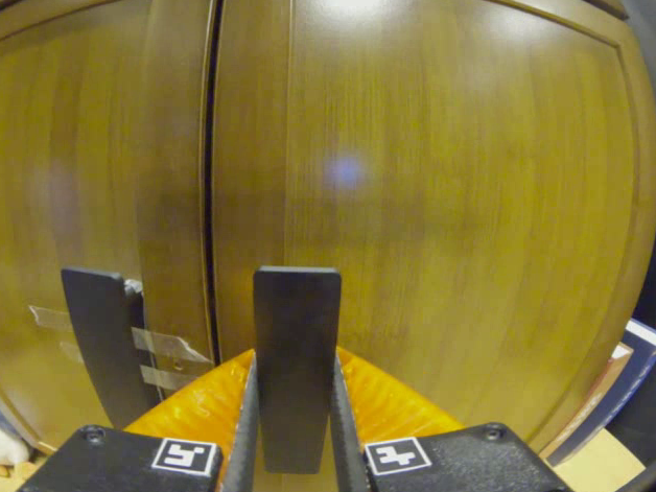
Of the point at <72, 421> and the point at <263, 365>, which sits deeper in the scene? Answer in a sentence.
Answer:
Looking at the point at <72, 421> and the point at <263, 365>, the one further back is the point at <72, 421>.
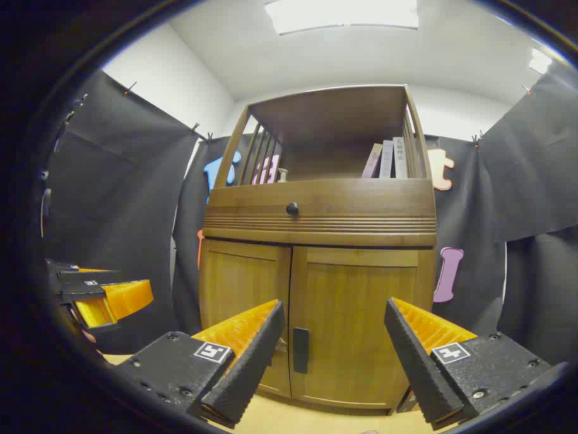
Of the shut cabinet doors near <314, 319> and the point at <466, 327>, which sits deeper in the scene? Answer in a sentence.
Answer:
Looking at the shut cabinet doors near <314, 319> and the point at <466, 327>, the one further back is the point at <466, 327>.
